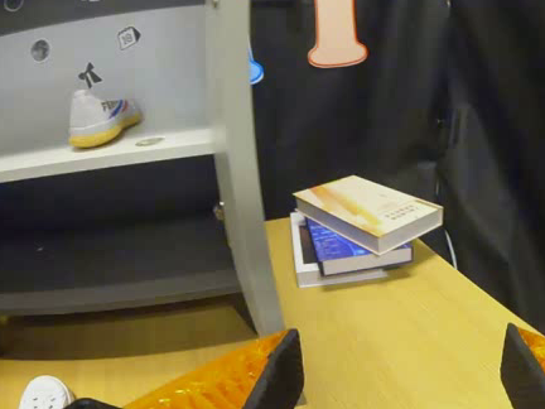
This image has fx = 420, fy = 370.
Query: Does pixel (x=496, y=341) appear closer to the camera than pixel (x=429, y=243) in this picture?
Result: yes
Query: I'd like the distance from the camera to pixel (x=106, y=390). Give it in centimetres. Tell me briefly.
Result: Somewhere near 45.5 centimeters.
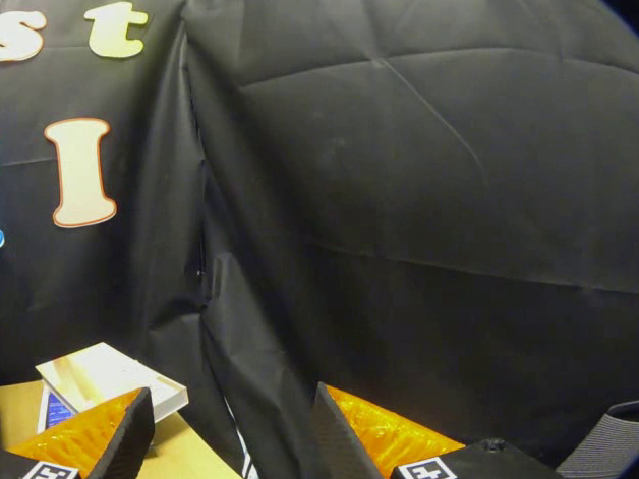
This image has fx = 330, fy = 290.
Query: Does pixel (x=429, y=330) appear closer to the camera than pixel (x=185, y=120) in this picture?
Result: yes
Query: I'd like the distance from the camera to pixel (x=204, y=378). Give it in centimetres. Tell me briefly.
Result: Somewhere near 74.7 centimeters.
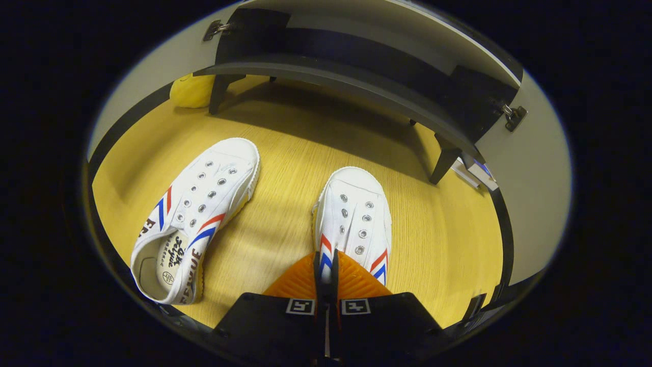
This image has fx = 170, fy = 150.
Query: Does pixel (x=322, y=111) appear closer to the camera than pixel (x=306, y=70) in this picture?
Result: no
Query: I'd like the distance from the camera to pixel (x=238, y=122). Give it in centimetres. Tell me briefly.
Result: Somewhere near 21.7 centimeters.
